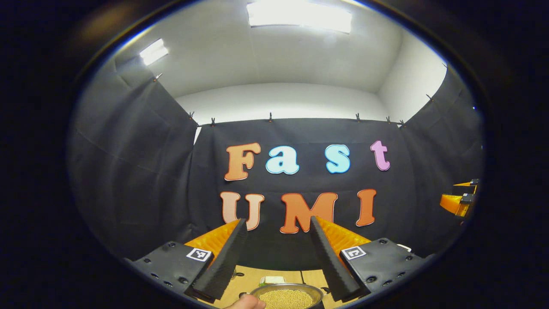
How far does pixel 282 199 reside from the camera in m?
0.735

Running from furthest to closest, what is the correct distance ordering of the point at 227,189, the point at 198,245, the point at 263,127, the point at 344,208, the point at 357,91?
1. the point at 357,91
2. the point at 263,127
3. the point at 227,189
4. the point at 344,208
5. the point at 198,245

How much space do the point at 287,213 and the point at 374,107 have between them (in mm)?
2242

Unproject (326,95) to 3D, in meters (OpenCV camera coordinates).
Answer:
(0.808, -1.066, 1.811)

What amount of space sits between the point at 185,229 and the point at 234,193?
467mm

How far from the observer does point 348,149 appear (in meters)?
0.806

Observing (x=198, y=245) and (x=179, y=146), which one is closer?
(x=198, y=245)

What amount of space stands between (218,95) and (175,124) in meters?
1.598

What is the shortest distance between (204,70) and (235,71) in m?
0.561

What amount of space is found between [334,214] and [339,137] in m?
0.570

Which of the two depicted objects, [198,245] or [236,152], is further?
[236,152]

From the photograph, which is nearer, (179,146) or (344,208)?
(344,208)

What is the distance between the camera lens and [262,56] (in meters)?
1.505

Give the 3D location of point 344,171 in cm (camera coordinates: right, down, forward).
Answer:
(43.2, 11.4, 75.0)

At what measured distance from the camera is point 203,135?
1.014 metres

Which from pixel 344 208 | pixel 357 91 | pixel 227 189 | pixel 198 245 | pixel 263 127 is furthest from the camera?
pixel 357 91

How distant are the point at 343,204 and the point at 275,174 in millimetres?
462

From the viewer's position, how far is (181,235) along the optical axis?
558 mm

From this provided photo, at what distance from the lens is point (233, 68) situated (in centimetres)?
171.5

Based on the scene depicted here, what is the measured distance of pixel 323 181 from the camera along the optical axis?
29.33 inches

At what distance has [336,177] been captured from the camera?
2.441ft

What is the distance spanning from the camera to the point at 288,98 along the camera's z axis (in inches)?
72.43

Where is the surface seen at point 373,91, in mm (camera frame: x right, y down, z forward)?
(1865, -1358, 1751)
